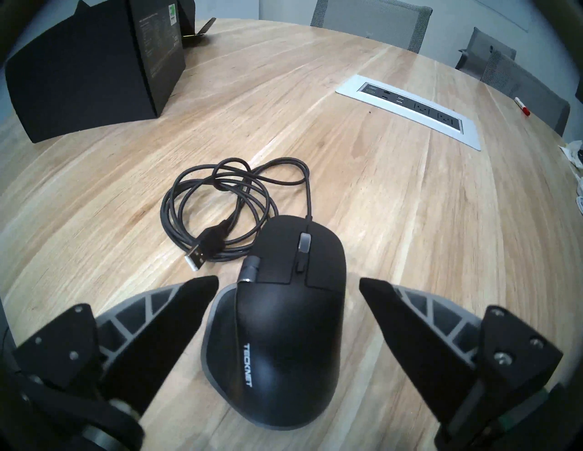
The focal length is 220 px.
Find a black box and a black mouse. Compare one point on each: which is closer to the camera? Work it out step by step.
Black box: pixel (108, 66), depth ≈ 19.9 cm
Black mouse: pixel (270, 354), depth ≈ 9.1 cm
Depths: 9.1 < 19.9
Closer: black mouse
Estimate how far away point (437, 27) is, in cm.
154.1
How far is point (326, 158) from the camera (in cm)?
23.9
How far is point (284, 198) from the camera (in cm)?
19.9
